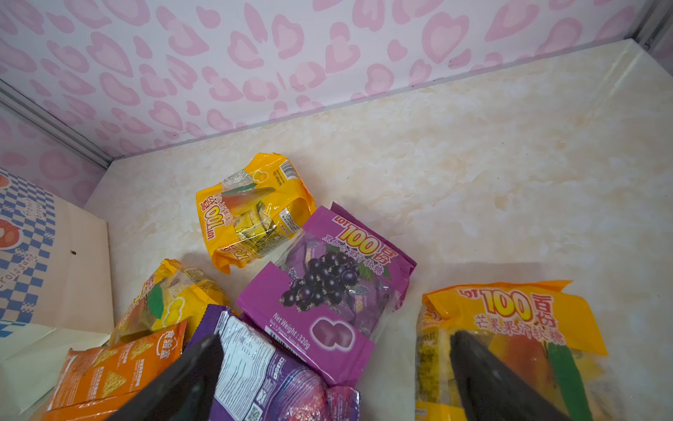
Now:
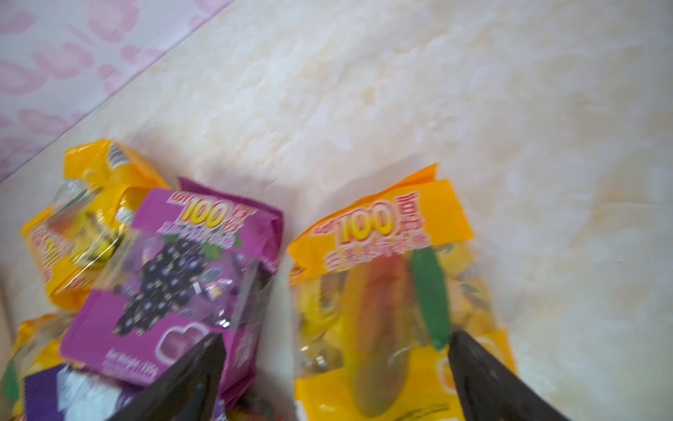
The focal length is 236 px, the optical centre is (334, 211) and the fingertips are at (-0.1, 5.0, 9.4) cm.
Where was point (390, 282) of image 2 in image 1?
[531, 361]
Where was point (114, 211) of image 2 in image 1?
[280, 209]
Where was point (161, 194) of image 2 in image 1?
[327, 212]
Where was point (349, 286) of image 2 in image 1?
[493, 349]
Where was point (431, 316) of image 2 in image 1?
[573, 407]
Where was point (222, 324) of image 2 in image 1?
[364, 332]
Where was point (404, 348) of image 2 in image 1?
out of view
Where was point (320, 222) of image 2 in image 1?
[462, 286]
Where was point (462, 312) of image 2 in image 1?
[596, 415]
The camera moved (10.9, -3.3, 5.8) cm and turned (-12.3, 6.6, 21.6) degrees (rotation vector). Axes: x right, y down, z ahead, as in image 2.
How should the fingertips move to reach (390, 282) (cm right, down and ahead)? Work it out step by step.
Same point in image 1: (531, 361)
Lens distortion: small
With the camera's turn undone = (531, 361) rotated by (12.3, -6.6, -21.6) degrees = (503, 226)
Parallax in x = 503 − 390 = 113 px
Pixels from centre = 503 − 334 = 169 px
Depth = (focal length × move right − pixels from centre × move ahead) ÷ parallax = (236 × 10.9 − 169 × 5.8) ÷ 113 = (2572.4 − 980.2) ÷ 113 = 1592.2 ÷ 113 = 14.1 cm
Right of the camera ≈ 3.3 cm
Down from the camera ≈ 3.9 cm
From the fingertips = (right, down, depth) − fingertips = (3.3, 3.9, 14.1) − (-0.1, 5.0, 9.4) = (3.4, -1.1, 4.7) cm
Between the fingers? no
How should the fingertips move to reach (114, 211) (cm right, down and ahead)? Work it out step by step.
Same point in image 1: (280, 209)
Lens distortion: small
With the camera's turn undone = (280, 209) rotated by (12.3, -6.6, -21.6) degrees = (243, 184)
Parallax in x = 243 − 114 = 129 px
Pixels from centre = 243 − 334 = -91 px
Depth = (focal length × move right − pixels from centre × move ahead) ÷ parallax = (236 × 10.9 − (-91) × 5.8) ÷ 129 = (2572.4 − (-527.8)) ÷ 129 = 3100.2 ÷ 129 = 24.0 cm
Right of the camera ≈ -22.5 cm
Down from the camera ≈ -0.1 cm
From the fingertips = (right, down, depth) − fingertips = (-22.5, -0.1, 24.0) − (-0.1, 5.0, 9.4) = (-22.4, -5.1, 14.6) cm
Between the fingers? no
